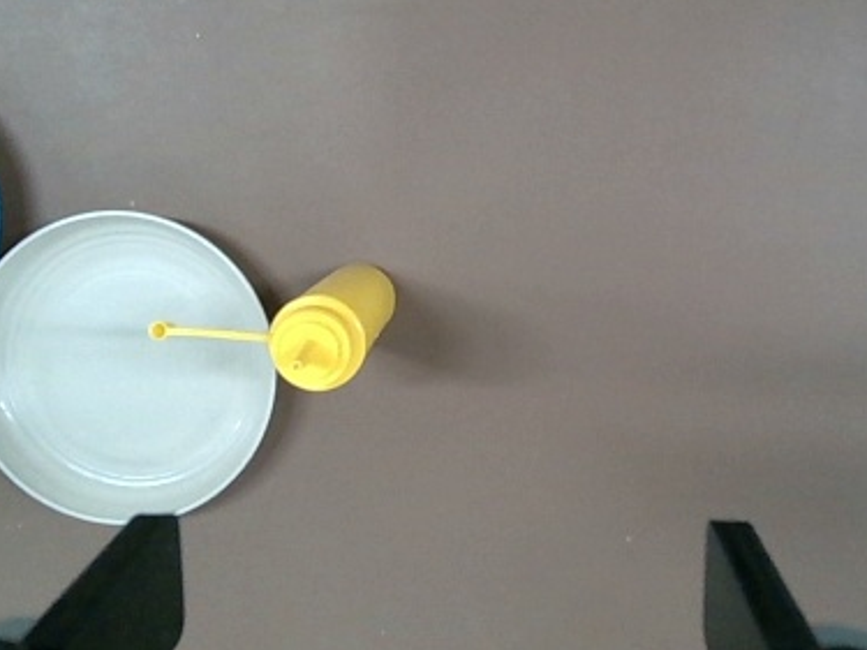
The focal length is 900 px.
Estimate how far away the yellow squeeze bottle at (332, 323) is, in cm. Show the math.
True size ≈ 4.2 cm
Edges: (303, 294), (364, 355)
Size in the image = √((364 − 303)² + (355 − 294)²) = 86 px
Depth = focal length × true size / size in the image = 900 × 4.2 / 86 = 44.0 cm
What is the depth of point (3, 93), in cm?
57.0
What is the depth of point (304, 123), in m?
0.569
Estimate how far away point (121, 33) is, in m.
0.567
